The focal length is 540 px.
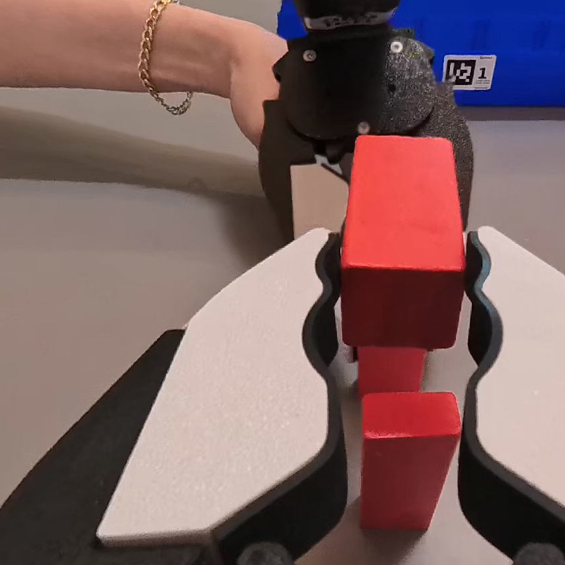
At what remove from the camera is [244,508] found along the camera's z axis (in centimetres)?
6.9

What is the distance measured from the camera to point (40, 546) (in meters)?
0.07

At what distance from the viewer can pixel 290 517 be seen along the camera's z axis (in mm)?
72

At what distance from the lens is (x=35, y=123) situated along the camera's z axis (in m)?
0.44

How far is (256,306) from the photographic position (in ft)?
0.34

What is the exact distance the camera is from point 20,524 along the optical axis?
2.87 inches

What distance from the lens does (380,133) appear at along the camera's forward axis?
23.7cm
